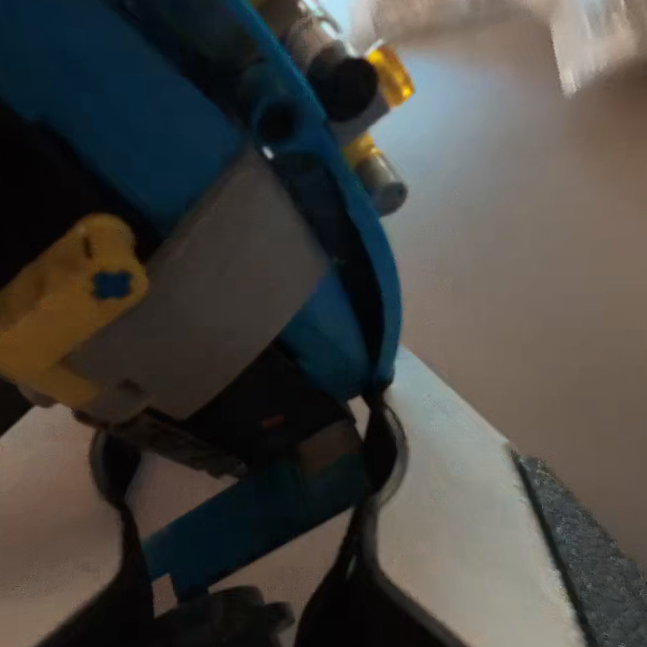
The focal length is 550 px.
In camera coordinates, the point at x=499, y=239 has a depth of twelve inches.
The point at x=75, y=265 and the point at x=106, y=401 sit about one inch from each other.
Taking depth into account, the point at x=499, y=239 and the point at x=344, y=420 are eight inches apart.
Out of the point at x=536, y=3 and the point at x=106, y=401, closest to the camera is the point at x=106, y=401.
Relative to the camera, the point at x=344, y=420 sits at a depth of five inches.
